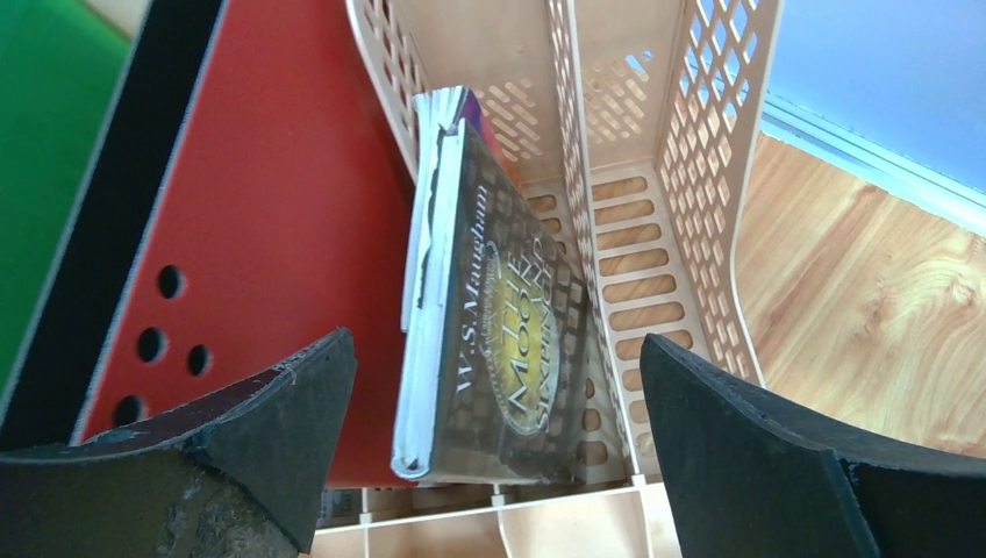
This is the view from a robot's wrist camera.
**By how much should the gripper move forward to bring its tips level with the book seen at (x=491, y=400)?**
Around 0.020 meters to go.

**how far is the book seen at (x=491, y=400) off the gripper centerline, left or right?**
0.004 meters to the left, roughly.

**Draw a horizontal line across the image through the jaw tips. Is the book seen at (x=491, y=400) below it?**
Yes.

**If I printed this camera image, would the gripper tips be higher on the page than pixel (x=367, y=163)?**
No.

